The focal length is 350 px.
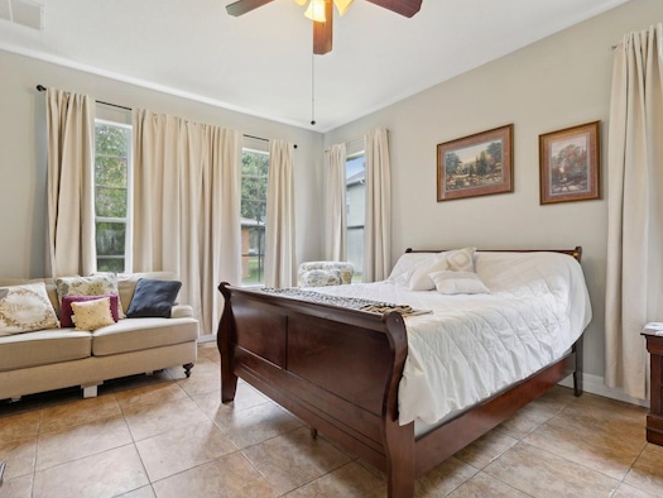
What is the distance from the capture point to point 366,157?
4.51 m

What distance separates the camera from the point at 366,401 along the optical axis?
150 cm

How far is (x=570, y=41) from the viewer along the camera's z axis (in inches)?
114

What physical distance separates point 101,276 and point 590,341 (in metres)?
4.25

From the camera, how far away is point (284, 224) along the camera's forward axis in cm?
482

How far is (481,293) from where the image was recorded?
2.66 m

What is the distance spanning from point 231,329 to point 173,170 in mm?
2264

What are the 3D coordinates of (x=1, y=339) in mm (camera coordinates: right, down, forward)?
(-2313, 633, 2372)

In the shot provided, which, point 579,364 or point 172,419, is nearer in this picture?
point 172,419

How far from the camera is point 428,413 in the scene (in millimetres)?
1367

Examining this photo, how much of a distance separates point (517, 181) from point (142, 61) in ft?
12.1

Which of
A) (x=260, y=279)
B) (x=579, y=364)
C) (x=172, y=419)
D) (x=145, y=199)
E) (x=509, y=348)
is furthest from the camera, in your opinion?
(x=260, y=279)

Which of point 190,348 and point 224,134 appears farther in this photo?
point 224,134

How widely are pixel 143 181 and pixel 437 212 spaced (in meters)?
3.19

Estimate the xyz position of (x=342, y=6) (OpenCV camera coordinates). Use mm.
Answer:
(63, -1422, 2078)

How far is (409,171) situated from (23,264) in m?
4.03

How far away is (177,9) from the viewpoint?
263 cm

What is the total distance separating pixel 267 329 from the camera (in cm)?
221

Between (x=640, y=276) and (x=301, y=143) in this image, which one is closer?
(x=640, y=276)

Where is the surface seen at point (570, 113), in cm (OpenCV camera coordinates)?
(192, -109, 290)

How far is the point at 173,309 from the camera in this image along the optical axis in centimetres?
322

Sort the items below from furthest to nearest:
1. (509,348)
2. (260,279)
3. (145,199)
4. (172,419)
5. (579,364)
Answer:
(260,279)
(145,199)
(579,364)
(172,419)
(509,348)

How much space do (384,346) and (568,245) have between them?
230cm
